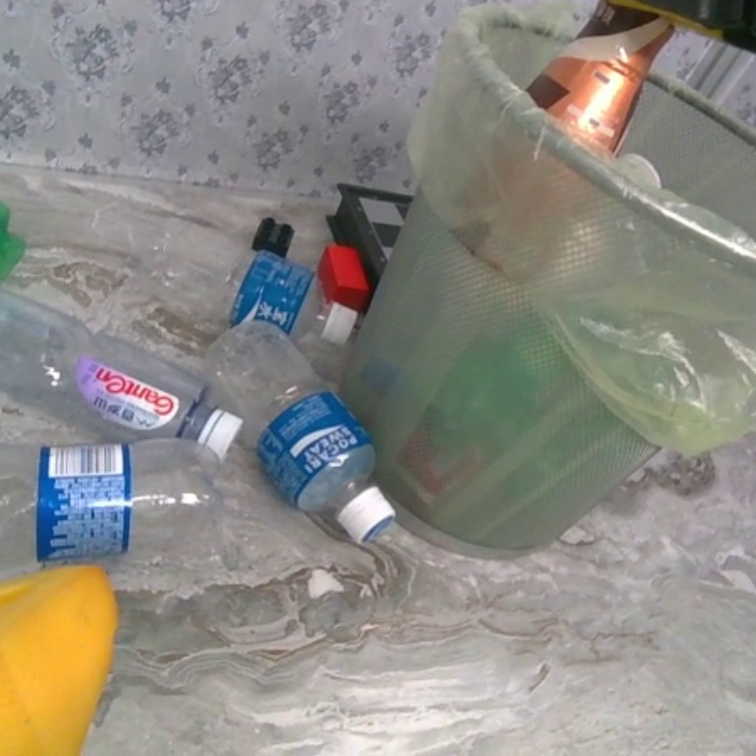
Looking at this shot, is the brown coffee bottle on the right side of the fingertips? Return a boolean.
true
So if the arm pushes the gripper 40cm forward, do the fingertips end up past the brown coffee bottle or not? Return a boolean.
true
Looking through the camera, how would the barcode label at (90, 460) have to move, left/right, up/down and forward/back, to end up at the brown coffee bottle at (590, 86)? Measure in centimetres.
right by 24.3cm, up by 17.4cm and back by 3.6cm
